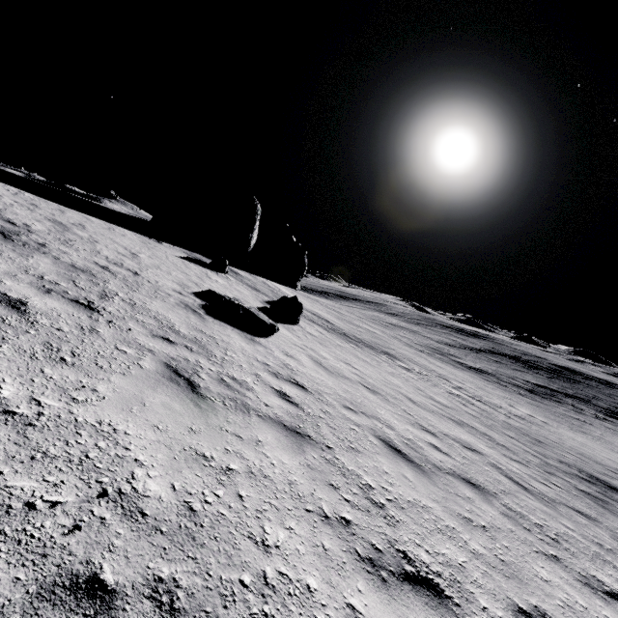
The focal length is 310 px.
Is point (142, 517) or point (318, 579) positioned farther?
point (318, 579)

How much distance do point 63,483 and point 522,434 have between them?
18206 mm

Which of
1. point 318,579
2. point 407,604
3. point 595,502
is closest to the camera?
point 318,579

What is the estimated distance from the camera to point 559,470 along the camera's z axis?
11242mm

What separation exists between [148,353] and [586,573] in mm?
7575

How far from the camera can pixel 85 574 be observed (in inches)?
68.1

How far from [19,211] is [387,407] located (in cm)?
1221

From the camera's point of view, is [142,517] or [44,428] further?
[44,428]

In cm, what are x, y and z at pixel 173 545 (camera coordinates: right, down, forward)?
(-93, 162, 212)

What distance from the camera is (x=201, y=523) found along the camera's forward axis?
93.6 inches

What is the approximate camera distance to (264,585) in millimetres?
2160

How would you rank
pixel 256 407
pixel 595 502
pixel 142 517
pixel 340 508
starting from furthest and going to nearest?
1. pixel 595 502
2. pixel 256 407
3. pixel 340 508
4. pixel 142 517

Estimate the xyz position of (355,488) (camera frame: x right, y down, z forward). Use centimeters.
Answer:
(60, 231, 398)

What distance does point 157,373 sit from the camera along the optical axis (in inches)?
166

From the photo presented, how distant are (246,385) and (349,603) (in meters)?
3.38

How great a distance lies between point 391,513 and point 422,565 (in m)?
0.67

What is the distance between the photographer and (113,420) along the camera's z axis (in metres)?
2.97

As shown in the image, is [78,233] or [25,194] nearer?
[78,233]

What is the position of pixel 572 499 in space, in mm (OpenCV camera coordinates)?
(7258, 5261, 8523)

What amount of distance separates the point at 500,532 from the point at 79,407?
603cm

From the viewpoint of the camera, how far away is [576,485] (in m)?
10.3

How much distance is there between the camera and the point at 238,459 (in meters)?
3.34

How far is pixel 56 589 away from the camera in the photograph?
5.28 feet
